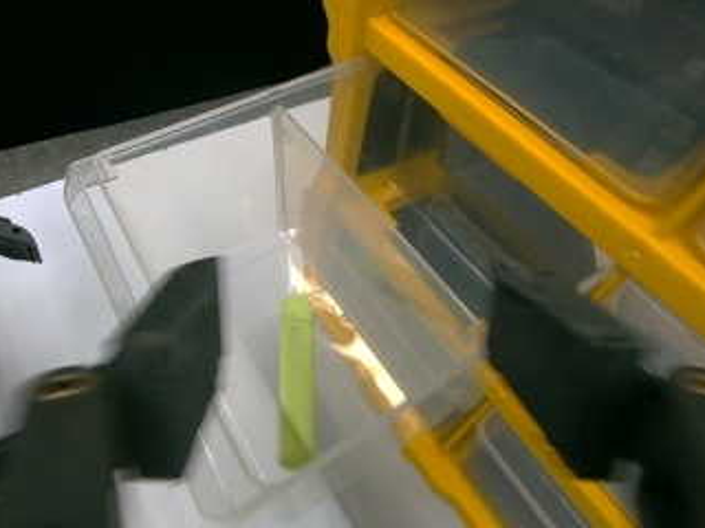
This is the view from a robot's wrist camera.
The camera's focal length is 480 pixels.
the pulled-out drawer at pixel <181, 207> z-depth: 18 centimetres
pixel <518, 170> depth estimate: 15 centimetres
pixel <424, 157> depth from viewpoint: 24 centimetres
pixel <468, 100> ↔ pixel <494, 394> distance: 12 centimetres
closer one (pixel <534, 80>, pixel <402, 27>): pixel <534, 80>
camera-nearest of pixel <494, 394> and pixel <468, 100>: pixel <468, 100>
